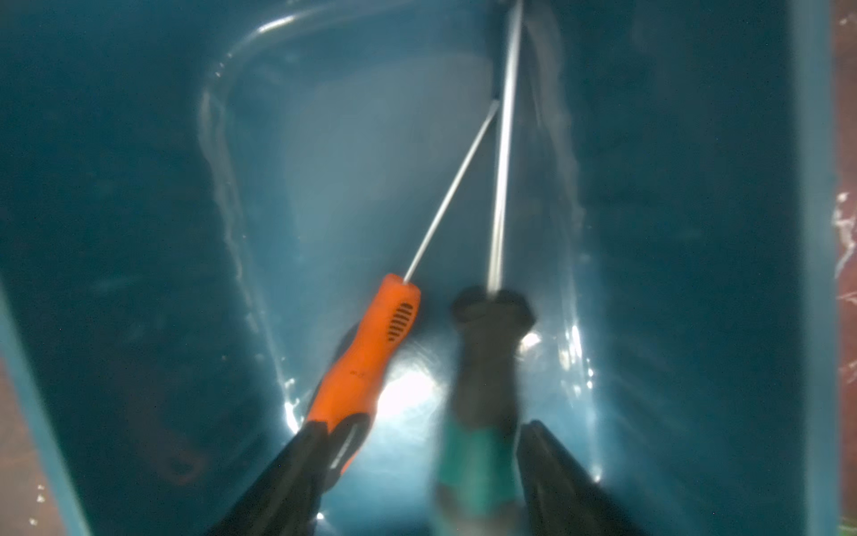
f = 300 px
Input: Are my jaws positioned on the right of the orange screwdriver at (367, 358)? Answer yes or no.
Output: Yes.
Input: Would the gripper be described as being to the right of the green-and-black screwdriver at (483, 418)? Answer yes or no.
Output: No.
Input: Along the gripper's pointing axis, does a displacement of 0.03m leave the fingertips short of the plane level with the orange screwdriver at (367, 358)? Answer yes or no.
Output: No.
